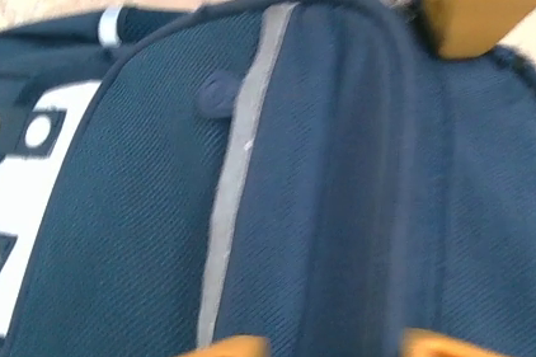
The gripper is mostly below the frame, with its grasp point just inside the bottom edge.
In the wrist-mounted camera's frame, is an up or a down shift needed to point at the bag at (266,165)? Up.
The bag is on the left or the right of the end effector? Left.
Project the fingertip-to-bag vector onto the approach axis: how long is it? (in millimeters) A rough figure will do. 38 mm.
